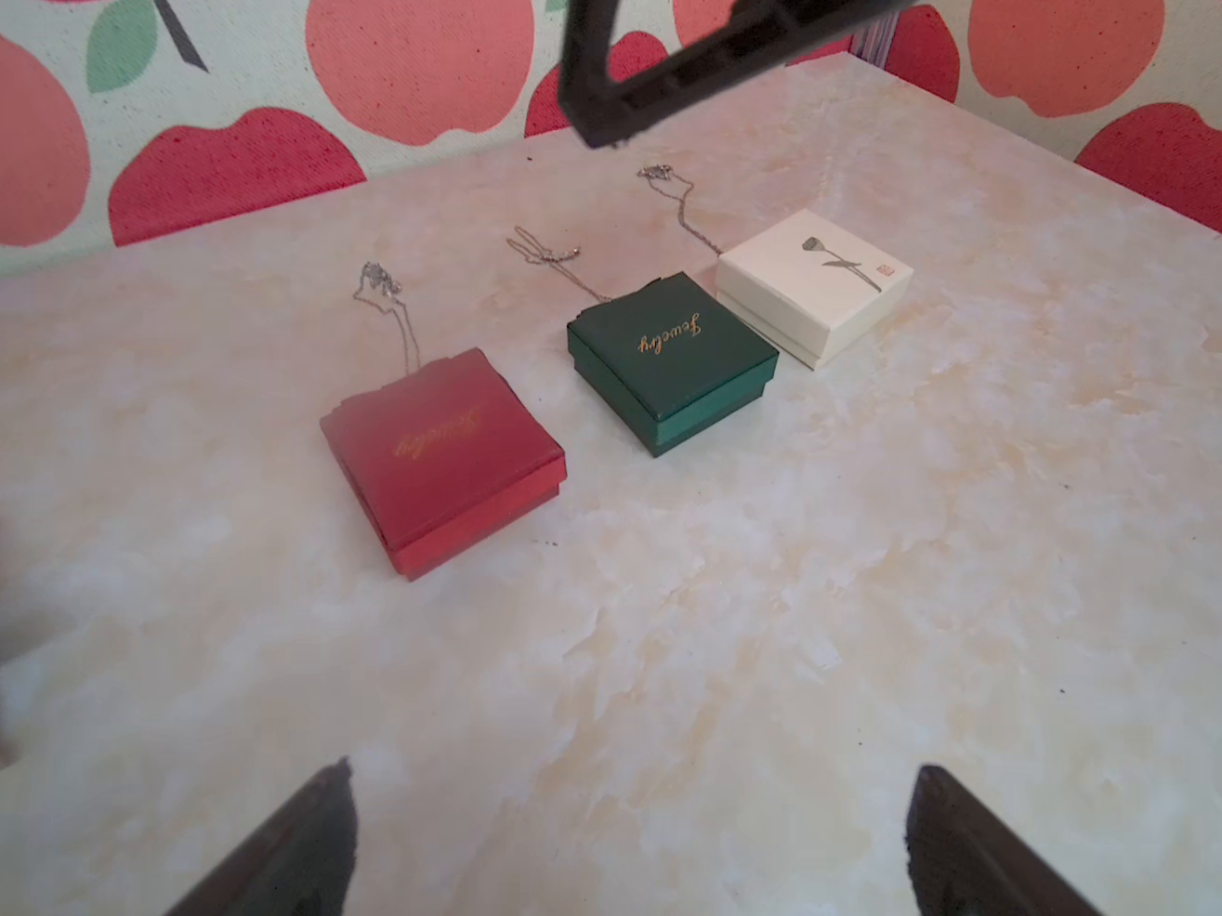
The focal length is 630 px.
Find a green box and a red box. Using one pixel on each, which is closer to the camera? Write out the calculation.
Green box: pixel (676, 362), depth: about 32.9 cm
Red box: pixel (446, 455), depth: about 28.5 cm
Depths: 28.5 < 32.9
Answer: red box
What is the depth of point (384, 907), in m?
0.210
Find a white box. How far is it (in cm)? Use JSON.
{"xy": [811, 284], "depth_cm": 37.8}
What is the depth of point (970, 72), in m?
0.694
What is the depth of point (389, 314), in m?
0.399
